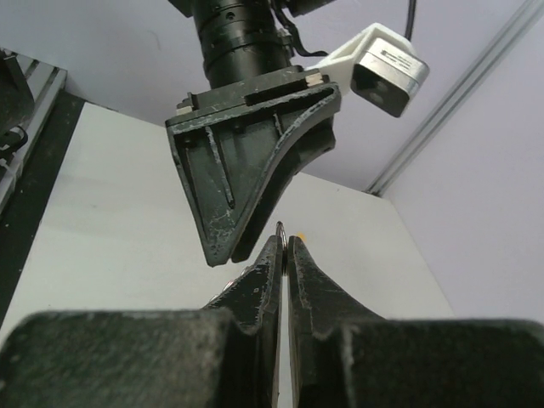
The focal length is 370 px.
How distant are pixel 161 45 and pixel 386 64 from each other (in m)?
0.521

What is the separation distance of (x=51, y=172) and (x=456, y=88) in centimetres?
78.2

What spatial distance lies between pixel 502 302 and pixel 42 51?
0.887 m

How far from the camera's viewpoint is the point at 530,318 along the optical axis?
0.570m

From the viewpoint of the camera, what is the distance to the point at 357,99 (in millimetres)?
775

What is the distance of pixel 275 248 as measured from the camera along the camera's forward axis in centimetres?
13.1

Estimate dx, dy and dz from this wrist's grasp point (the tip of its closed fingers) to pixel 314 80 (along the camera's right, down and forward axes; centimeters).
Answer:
(1.9, -8.8, 5.9)

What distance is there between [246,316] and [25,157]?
51.6cm

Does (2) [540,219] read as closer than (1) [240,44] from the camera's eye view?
No

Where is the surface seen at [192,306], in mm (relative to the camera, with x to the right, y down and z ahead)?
(-93, 120, 434)

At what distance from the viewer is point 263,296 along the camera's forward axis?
0.087 m

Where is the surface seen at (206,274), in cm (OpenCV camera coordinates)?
(-8.5, 9.1, 47.8)

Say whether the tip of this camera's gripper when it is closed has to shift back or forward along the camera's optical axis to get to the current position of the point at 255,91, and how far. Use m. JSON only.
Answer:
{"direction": "forward", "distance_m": 0.061}

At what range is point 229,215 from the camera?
0.212 meters

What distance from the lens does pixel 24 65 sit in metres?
0.594

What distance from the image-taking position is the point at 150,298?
16.38 inches

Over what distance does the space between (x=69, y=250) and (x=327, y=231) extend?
1.392ft

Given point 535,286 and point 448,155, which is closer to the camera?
point 535,286

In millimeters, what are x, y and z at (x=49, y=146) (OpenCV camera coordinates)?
(-307, -80, 518)

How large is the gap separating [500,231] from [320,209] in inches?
13.09

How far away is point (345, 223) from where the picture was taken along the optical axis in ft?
2.403

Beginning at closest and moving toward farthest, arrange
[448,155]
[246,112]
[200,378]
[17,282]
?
[200,378]
[246,112]
[17,282]
[448,155]

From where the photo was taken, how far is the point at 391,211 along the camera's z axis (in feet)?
2.854

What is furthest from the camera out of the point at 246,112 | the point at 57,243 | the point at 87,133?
the point at 87,133

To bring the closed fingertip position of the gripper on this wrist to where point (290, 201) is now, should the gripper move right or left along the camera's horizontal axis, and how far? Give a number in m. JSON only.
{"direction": "right", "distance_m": 0.030}

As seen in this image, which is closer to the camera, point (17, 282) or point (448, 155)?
point (17, 282)

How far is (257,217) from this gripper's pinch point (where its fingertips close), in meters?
0.110
